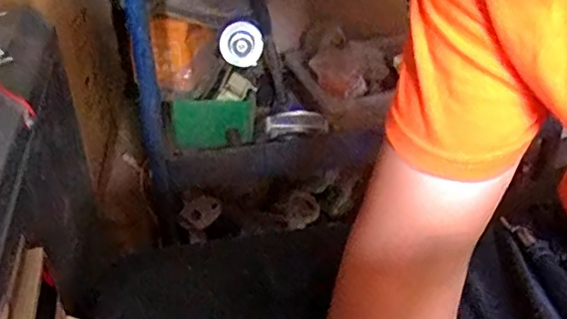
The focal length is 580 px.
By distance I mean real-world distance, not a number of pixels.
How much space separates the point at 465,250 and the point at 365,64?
447 millimetres

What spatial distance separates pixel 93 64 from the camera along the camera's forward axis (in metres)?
0.732

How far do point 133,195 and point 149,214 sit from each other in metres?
0.038

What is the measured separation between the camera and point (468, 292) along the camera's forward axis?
0.397 meters

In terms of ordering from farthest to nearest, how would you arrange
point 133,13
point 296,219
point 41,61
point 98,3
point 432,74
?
point 296,219 → point 98,3 → point 133,13 → point 41,61 → point 432,74

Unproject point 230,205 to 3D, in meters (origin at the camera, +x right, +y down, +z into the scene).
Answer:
(-0.081, 0.070, 0.882)

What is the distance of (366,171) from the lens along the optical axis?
0.891m

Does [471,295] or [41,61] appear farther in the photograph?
[41,61]

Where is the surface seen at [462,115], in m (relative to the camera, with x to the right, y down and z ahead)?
(0.097, -0.024, 0.317)

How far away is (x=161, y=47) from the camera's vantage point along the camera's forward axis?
72.5 centimetres

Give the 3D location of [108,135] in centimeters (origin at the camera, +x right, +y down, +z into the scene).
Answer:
(-24.4, -3.4, 81.1)

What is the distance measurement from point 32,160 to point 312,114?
0.380 m

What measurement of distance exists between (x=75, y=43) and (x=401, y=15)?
524 millimetres

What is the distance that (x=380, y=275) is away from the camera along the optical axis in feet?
1.219

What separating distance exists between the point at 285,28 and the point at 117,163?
325mm

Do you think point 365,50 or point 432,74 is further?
point 365,50

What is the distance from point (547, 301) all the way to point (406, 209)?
10.3cm

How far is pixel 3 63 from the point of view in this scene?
1.538 ft

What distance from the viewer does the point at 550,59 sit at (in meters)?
0.265

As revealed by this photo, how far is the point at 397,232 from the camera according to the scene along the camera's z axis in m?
0.367

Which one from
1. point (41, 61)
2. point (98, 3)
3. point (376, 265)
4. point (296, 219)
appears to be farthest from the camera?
point (296, 219)

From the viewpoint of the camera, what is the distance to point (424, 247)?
0.374m

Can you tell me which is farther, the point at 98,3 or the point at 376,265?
the point at 98,3
